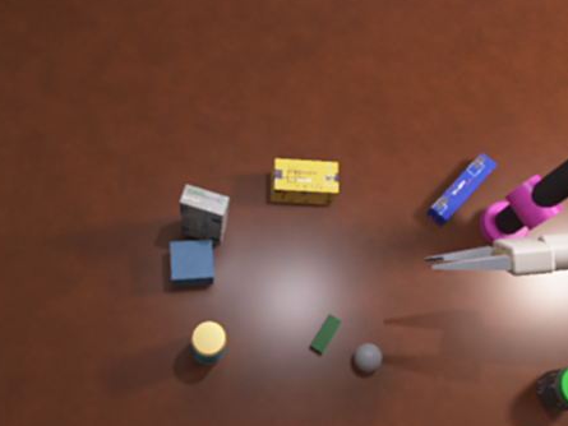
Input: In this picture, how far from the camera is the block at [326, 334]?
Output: ~4.1 feet
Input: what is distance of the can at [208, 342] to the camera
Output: ~3.7 feet
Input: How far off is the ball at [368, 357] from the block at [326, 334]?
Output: ~0.3 feet
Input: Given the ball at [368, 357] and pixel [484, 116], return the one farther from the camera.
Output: pixel [484, 116]
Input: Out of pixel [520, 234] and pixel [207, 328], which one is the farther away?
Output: pixel [520, 234]
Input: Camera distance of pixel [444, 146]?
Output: ~4.9 feet
